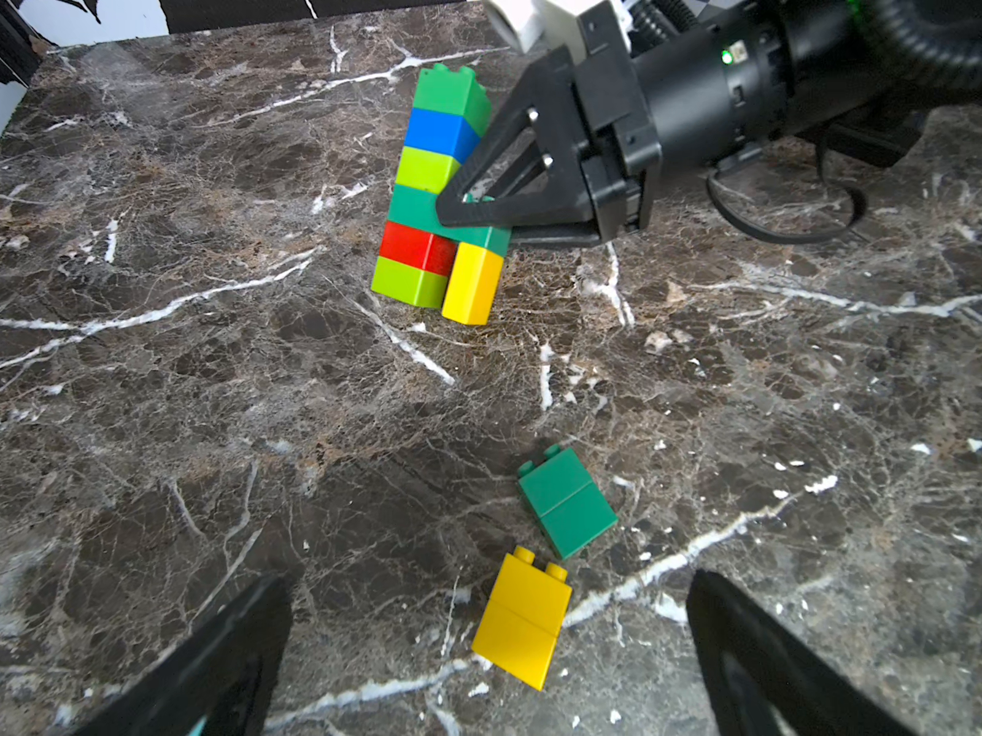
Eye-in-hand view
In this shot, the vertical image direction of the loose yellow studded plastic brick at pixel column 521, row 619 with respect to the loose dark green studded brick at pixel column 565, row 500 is down.
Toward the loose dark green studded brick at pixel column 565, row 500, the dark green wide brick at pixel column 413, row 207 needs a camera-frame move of 7.7 centimetres right, 14.2 centimetres down and 3.3 centimetres back.
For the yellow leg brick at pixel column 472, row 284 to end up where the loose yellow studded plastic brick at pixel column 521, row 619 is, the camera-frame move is 2.2 centimetres right, 14.3 centimetres down and 5.3 centimetres back.
